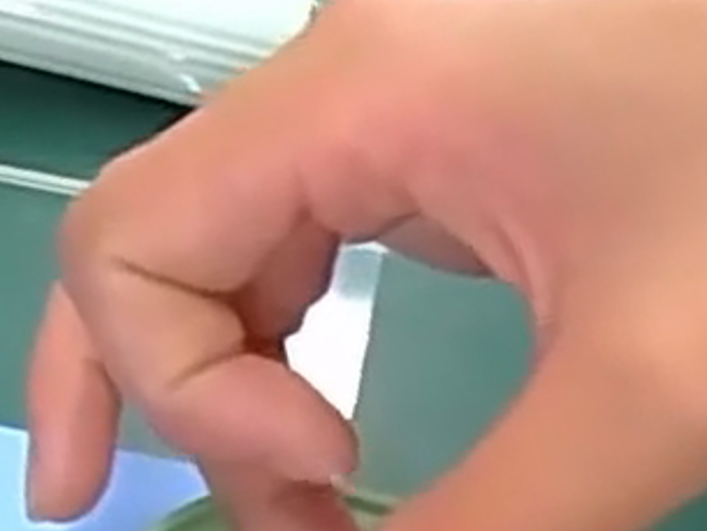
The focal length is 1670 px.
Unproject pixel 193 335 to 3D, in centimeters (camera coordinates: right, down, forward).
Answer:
(-1.9, 0.8, 19.4)

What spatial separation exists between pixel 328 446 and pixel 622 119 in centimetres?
5.0

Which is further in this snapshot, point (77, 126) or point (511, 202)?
point (77, 126)

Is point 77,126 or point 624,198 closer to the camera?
point 624,198

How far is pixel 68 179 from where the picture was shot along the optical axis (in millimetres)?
348

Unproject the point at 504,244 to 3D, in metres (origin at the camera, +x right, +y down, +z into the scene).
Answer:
(0.017, -0.002, 0.190)

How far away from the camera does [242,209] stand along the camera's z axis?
18.8 centimetres

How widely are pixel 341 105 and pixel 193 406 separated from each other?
3.9 cm

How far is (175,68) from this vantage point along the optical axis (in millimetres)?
348

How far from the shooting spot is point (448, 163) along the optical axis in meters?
0.18

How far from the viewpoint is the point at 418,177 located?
18.6 centimetres

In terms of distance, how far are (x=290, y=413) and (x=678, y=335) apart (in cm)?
4.5

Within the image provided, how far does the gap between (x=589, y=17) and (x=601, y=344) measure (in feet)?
0.12

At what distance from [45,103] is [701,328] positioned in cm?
20.3

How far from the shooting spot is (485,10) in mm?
188

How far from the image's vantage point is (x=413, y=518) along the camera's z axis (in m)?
0.20

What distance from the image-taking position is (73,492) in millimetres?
232

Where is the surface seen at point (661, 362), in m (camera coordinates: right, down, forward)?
(0.033, 0.010, 0.183)

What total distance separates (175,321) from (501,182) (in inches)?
1.61

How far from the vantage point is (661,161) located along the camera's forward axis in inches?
7.24
